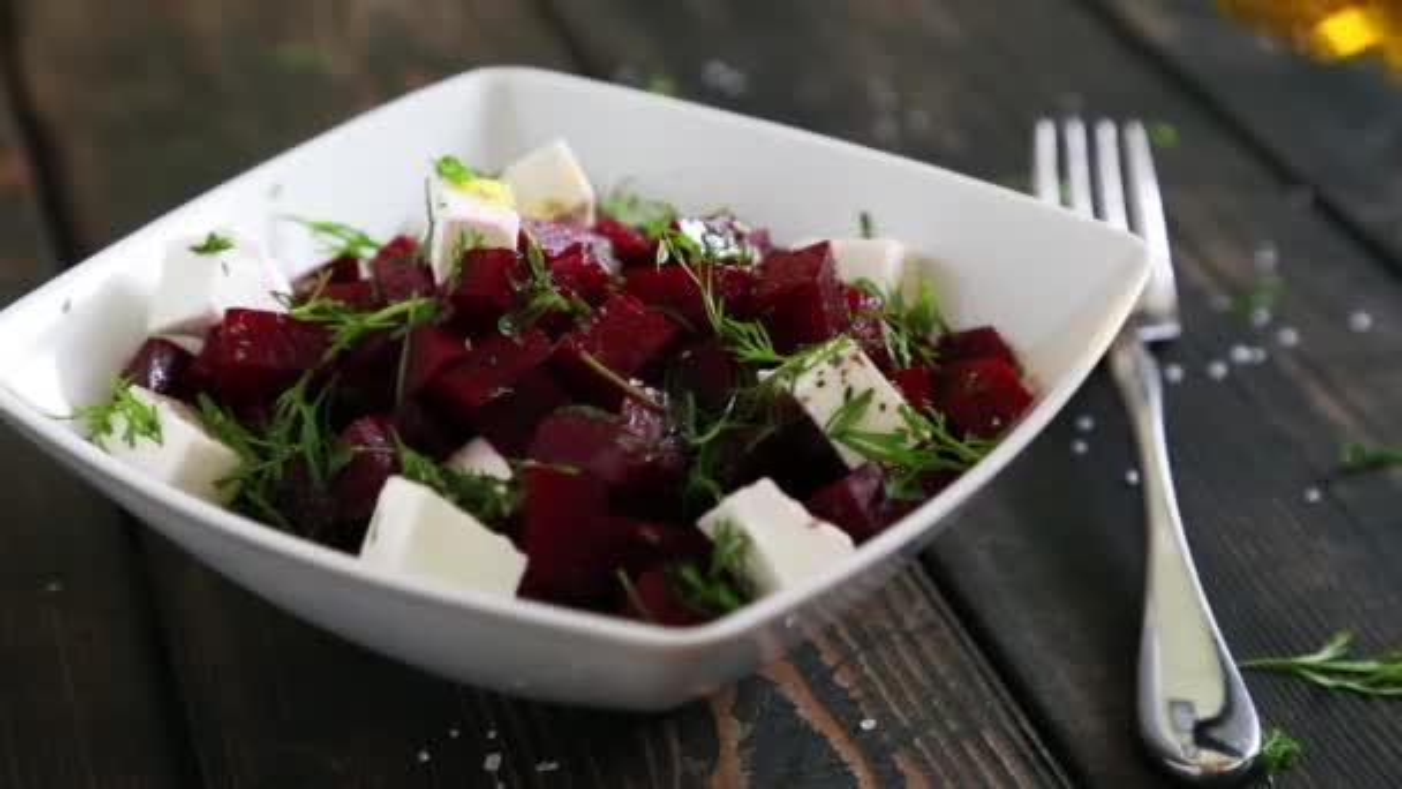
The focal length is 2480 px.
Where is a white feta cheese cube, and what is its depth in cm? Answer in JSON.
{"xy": [439, 543], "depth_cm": 34.7}
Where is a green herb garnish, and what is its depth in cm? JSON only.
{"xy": [1340, 667], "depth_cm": 41.2}
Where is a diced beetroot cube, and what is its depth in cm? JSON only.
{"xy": [605, 451], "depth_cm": 36.0}
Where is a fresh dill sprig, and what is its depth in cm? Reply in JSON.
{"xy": [462, 485], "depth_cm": 36.6}
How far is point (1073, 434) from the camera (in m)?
0.469
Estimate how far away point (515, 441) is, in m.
0.377
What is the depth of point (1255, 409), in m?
0.480
